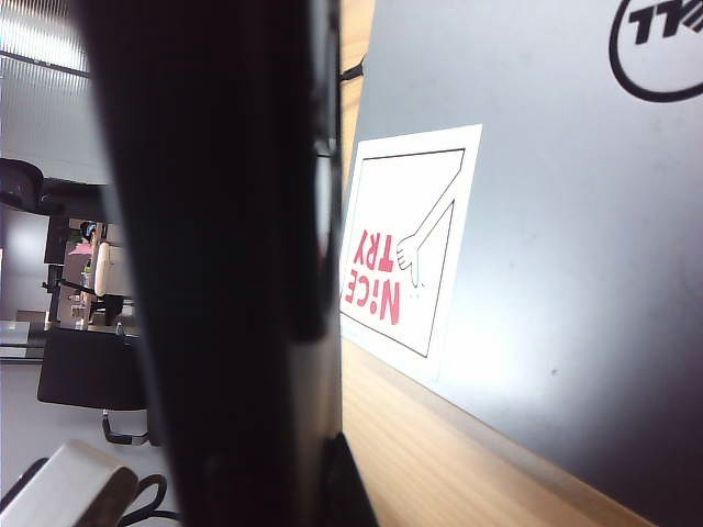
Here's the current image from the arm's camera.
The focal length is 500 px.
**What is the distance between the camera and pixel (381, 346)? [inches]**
8

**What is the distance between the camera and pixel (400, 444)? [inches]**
9

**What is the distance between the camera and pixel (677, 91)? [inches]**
4

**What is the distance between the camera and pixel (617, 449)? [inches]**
5

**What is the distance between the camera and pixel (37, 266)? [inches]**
171

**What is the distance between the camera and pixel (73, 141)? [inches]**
171

